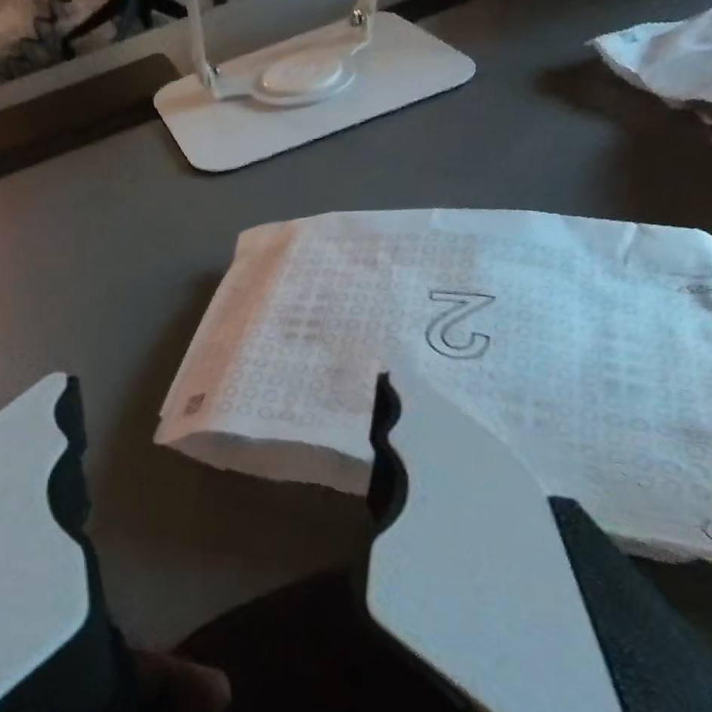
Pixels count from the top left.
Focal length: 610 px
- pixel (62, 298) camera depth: 358 millimeters.
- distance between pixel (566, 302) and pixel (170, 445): 186 millimeters.
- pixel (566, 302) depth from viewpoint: 298 millimeters.
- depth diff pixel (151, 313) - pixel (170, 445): 88 millimeters.
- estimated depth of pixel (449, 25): 565 millimeters.
